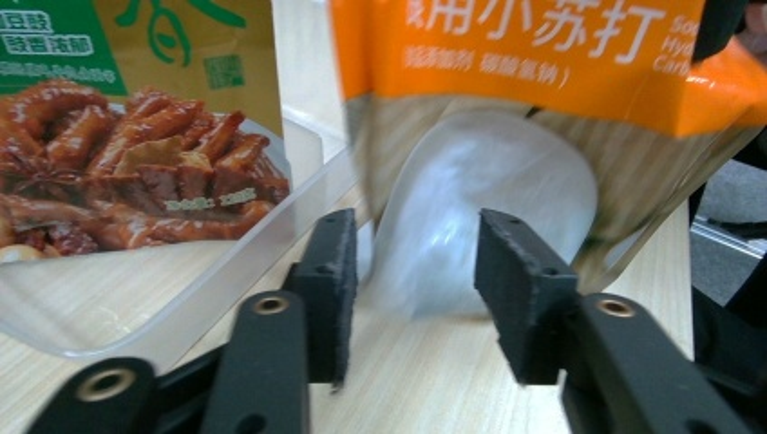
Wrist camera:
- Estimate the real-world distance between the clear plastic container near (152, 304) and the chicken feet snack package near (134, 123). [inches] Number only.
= 3.7
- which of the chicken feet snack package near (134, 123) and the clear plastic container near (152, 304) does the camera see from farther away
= clear plastic container
